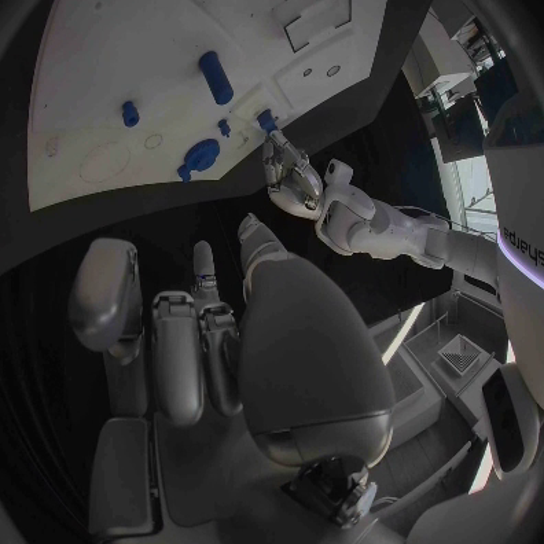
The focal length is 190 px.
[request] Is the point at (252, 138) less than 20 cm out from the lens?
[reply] No.
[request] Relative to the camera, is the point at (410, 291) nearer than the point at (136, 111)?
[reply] No.
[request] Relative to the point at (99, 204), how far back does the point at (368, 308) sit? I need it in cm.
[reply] ~111.0 cm.
